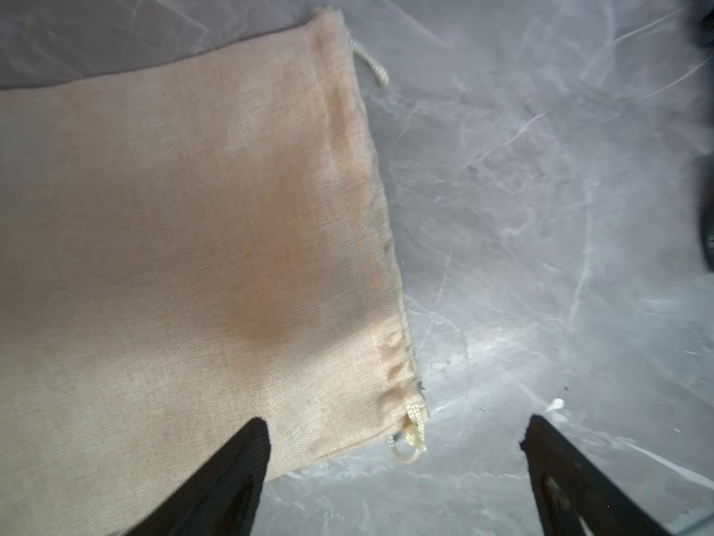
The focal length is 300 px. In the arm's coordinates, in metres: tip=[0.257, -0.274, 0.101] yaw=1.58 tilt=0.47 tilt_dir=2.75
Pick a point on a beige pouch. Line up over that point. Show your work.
Beige pouch: at (192, 287)
Spot straight below the gripper: (372, 349)
Offset right in the image ≈ -0.095 m
Offset up in the image ≈ 0.037 m
Image right, in the arm's axes = (cos(yaw), sin(yaw)) = (cos(1.58), sin(1.58)) = (-0.009, 1.000)
Image up, in the arm's axes = (-sin(yaw), cos(yaw)) = (-1.000, -0.009)
Move = offset right × image right + offset up × image up = -0.095 × (-0.009, 1.000) + 0.037 × (-1.000, -0.009) = (-0.036, -0.095) m
Target = tip + move = (0.257, -0.274) + (-0.036, -0.095) = (0.221, -0.369) m
Length of the move = √((-0.036)² + (-0.095)²) = 0.102 m
Lined up before the move (within 0.02 m)? 0.102 ≥ 0.02, so no
